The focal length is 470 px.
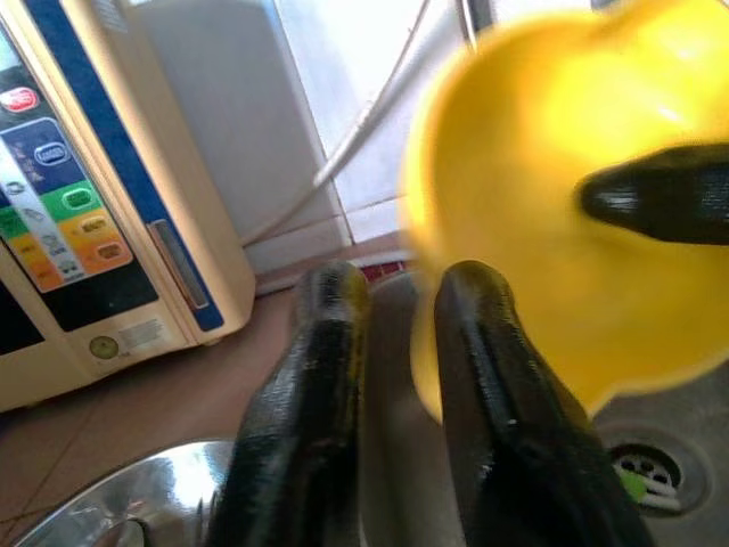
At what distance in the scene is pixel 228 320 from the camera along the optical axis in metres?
0.340

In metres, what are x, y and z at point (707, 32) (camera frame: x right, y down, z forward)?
(0.105, -0.075, 0.143)

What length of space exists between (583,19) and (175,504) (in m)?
0.258

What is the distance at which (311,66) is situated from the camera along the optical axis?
43.7 centimetres

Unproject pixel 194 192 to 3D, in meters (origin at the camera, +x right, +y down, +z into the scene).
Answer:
(-0.130, -0.059, 0.338)

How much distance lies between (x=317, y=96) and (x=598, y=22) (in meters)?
0.338

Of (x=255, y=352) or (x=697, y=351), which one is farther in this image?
(x=255, y=352)

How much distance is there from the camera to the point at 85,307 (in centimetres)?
31.4

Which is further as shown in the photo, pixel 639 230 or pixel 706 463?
pixel 706 463

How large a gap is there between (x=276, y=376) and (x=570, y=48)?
146mm

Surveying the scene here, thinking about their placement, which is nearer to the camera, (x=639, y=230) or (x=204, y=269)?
(x=639, y=230)

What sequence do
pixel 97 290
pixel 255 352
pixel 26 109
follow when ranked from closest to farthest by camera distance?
1. pixel 26 109
2. pixel 97 290
3. pixel 255 352

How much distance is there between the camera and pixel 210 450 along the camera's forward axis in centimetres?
22.4

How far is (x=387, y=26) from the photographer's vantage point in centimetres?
43.2

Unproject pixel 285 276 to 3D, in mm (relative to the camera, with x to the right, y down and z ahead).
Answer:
(-86, 3, 464)

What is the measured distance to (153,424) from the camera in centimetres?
30.2

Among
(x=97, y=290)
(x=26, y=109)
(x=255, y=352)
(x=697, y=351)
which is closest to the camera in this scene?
(x=697, y=351)

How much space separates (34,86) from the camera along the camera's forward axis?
0.266 m

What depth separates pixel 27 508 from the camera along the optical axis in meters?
0.264

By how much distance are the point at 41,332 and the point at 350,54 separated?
34.6cm

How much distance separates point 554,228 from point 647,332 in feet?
0.149

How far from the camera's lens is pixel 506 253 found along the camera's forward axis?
160mm

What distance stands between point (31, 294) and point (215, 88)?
0.242 metres
